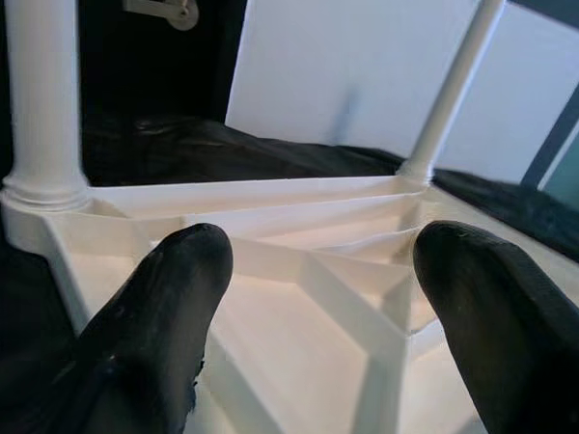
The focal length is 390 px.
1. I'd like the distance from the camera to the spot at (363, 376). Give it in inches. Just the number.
8.3
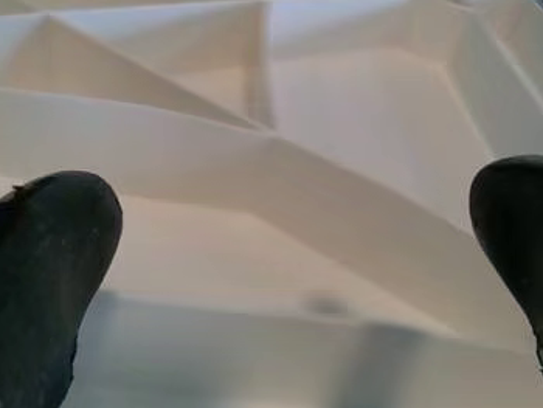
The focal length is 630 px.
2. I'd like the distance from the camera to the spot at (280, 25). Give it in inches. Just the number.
10.3
